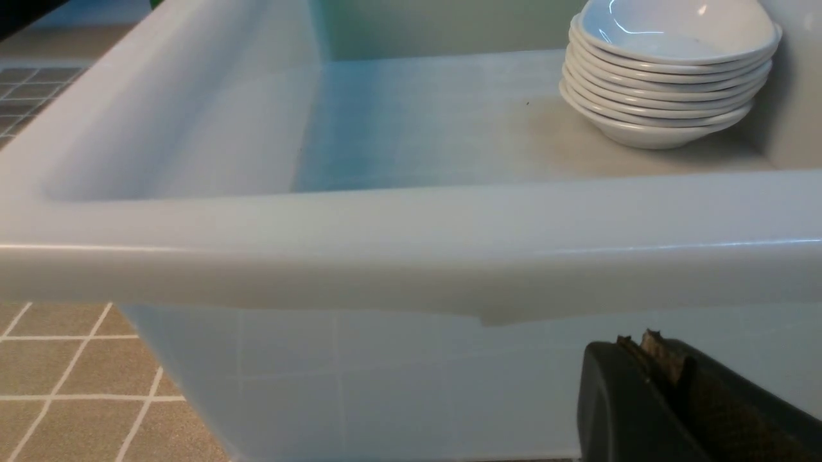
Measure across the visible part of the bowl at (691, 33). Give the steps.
True size ~ 12.4 cm
Edges: (582, 32), (776, 32)
Size in the image = 776 - 582 = 194 px
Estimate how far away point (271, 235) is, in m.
0.132
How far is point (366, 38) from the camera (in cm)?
58.1
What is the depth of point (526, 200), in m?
0.138
